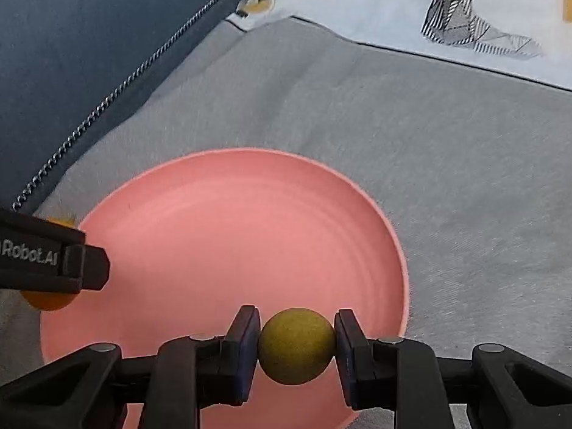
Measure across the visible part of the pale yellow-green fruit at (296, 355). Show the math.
Real size: about 2.1 cm
Opposite edges: (296, 308), (296, 384)
Size in the image = 384 - 308 = 76 px
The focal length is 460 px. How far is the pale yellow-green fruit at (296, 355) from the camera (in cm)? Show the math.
Depth = focal length * real size / size in the image = 460 * 2.1 / 76 = 12.7 cm
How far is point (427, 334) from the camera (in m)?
0.219
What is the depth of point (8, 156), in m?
0.248
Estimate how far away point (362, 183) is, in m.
0.290
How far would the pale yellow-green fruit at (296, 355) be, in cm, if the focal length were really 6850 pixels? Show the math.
Depth = focal length * real size / size in the image = 6850 * 2.1 / 76 = 189.3 cm
